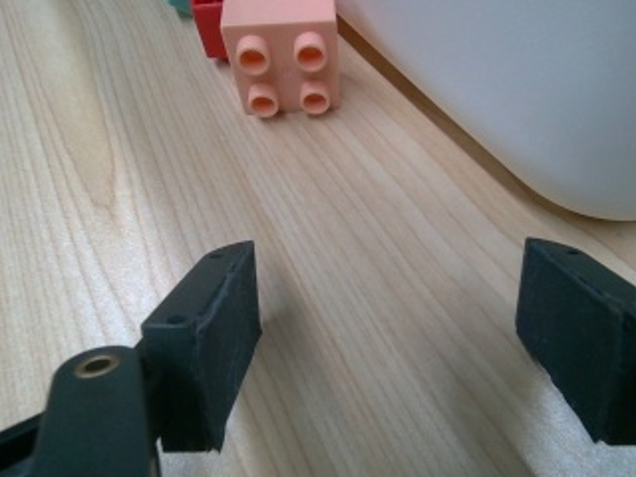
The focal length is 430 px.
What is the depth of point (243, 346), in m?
0.080
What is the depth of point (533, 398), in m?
0.098
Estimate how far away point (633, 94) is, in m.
0.083
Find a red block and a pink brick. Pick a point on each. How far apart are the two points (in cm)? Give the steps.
Red block: at (209, 24), depth ~ 13.9 cm
Pink brick: at (279, 34), depth ~ 11.9 cm
Gap across the image ~ 2.9 cm
Depth gap = 13.9 - 11.9 = 2.0 cm
Distance = sqrt(gap across the image**2 + depth gap**2) = sqrt(2.9**2 + 2.0**2) = 3.5 cm
